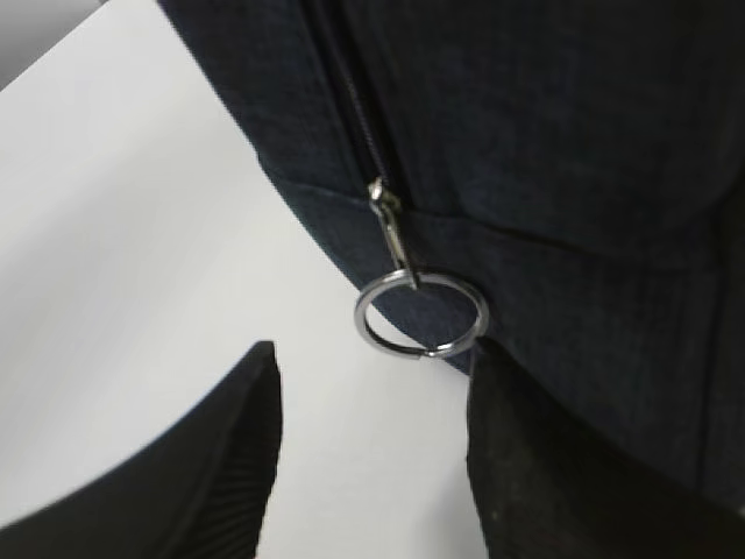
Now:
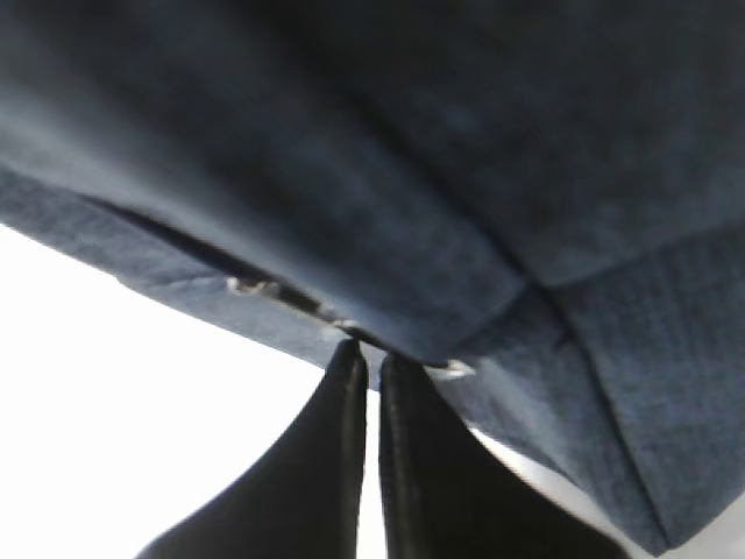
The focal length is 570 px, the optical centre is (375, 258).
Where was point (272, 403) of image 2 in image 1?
[332, 290]
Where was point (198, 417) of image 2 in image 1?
[256, 287]
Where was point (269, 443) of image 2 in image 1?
[320, 320]
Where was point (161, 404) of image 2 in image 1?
[222, 270]
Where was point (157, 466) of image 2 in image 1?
[206, 317]
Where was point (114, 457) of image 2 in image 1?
[165, 302]
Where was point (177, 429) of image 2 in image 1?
[233, 292]
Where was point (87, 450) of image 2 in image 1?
[139, 291]
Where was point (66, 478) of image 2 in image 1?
[111, 309]
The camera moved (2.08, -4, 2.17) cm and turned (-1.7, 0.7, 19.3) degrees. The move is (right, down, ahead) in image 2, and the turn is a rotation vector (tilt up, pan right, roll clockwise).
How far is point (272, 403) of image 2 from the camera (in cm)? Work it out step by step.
In image 1: (332, 290)
Lens distortion: small
With the camera's turn undone = (332, 290) rotated by (1.7, -0.7, -19.3) degrees = (335, 287)
Parallax in y = 287 - 403 = -116 px
Pixels from centre = 287 - 258 = 29 px
Depth = (focal length · move down - pixels from centre · move ahead) / parallax = (570 · (-4) - 29 · 2.17) / (-116) = (-2280 - 62.93) / (-116) = -2342.93 / (-116) = 20.2 cm
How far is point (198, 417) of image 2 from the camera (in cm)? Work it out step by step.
In image 1: (256, 287)
Lens distortion: small
With the camera's turn undone = (256, 287) rotated by (1.7, -0.7, -19.3) degrees = (263, 309)
Parallax in y = 309 - 417 = -108 px
Pixels from centre = 309 - 258 = 51 px
Depth = (focal length · move down - pixels from centre · move ahead) / parallax = (570 · (-4) - 51 · 2.17) / (-108) = (-2280 - 110.67) / (-108) = -2390.67 / (-108) = 22.1 cm
